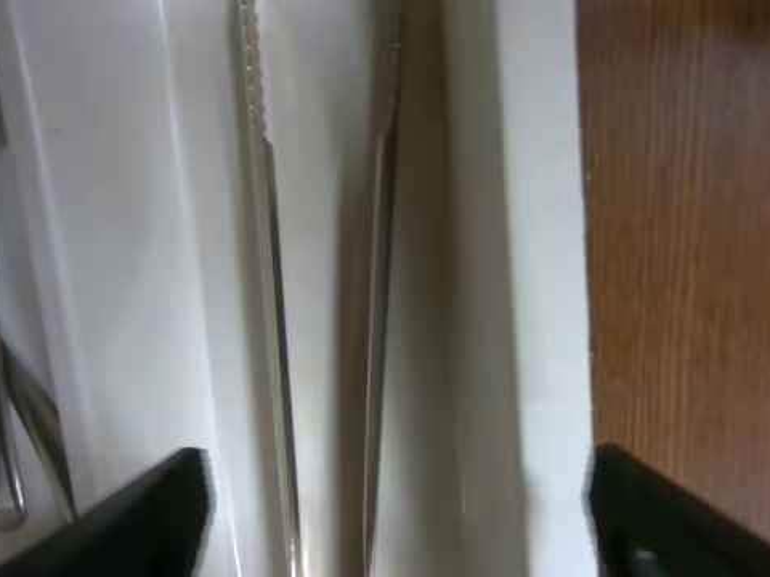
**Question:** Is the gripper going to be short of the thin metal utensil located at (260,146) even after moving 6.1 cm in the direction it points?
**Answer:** Yes.

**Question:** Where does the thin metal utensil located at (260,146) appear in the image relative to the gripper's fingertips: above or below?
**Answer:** Above.

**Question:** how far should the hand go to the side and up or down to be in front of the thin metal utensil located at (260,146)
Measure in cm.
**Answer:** 4.0 left, 4.3 up

